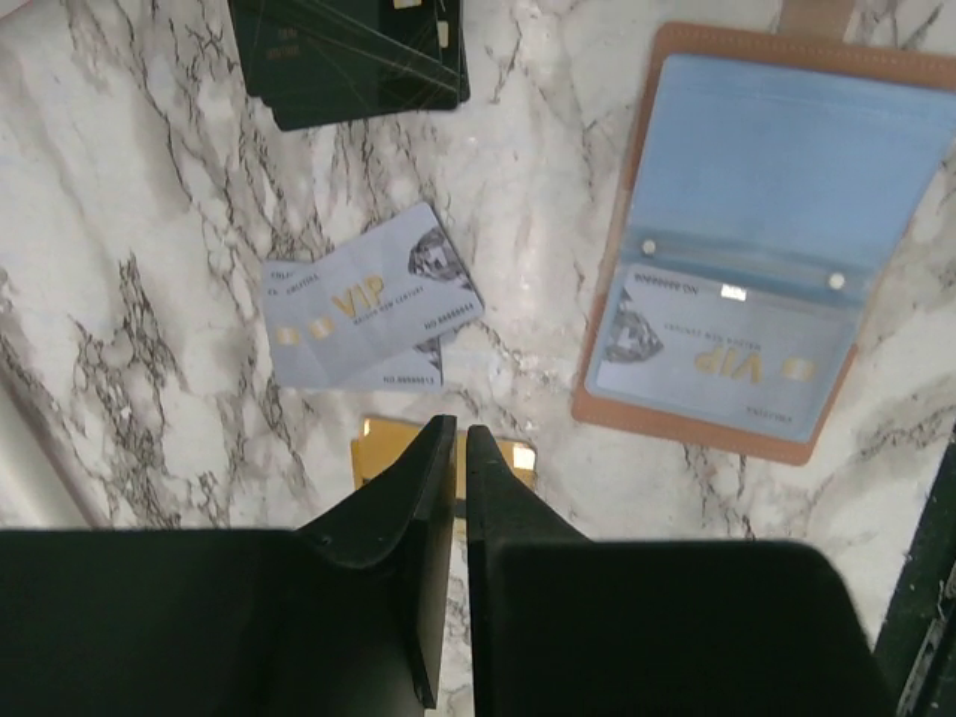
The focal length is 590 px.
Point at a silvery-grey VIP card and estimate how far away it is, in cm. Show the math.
Position in the image: (692, 347)
Opposite edges: (602, 324), (837, 378)
Size in the image = sqrt((837 - 602)^2 + (378 - 324)^2) = 241 px
Physical size: about 9.4 cm
Distance = focal length * physical size / size in the image = 590 * 9.4 / 241 = 23.0 cm
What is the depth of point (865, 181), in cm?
19.9
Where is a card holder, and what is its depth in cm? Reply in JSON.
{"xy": [784, 156], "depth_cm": 20.2}
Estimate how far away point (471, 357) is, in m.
0.269
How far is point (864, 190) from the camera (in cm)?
20.1
